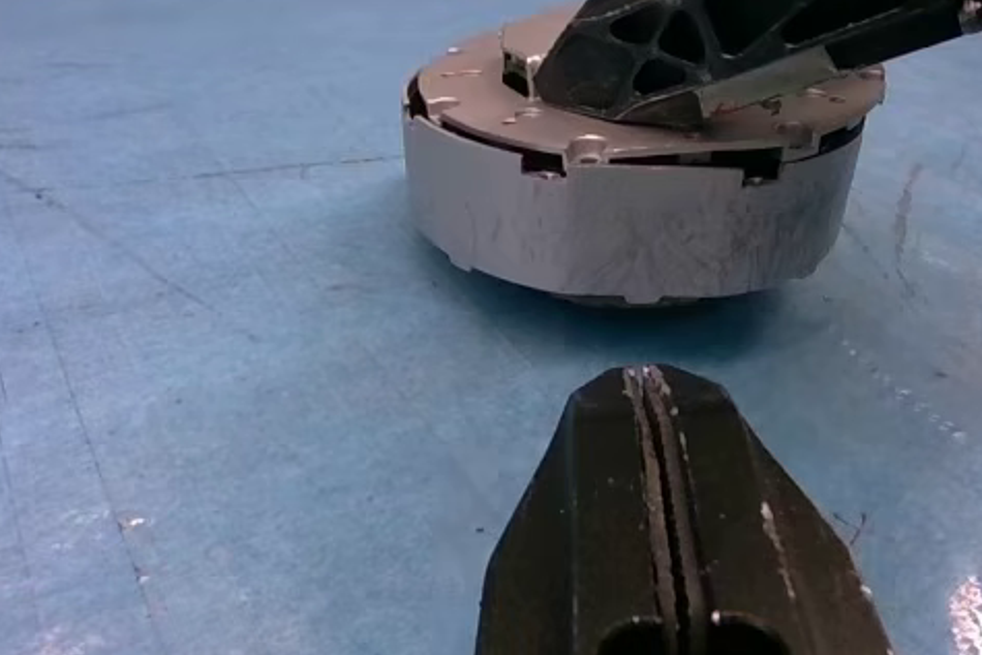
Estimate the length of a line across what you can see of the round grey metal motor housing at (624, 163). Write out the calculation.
True span ≈ 8.2 cm
Edge pixels: (404, 121), (844, 206)
Span in the image = √((844 − 404)² + (206 − 121)²) = 448 px
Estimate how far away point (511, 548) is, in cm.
7.0
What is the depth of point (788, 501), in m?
0.072
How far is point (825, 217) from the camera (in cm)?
14.6
